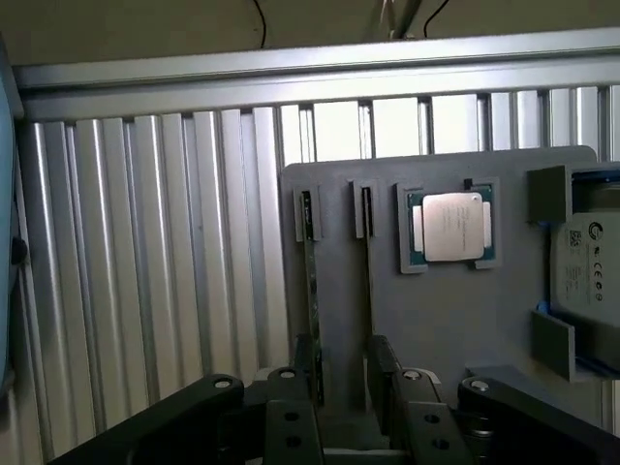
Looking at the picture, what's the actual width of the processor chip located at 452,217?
4.0 cm
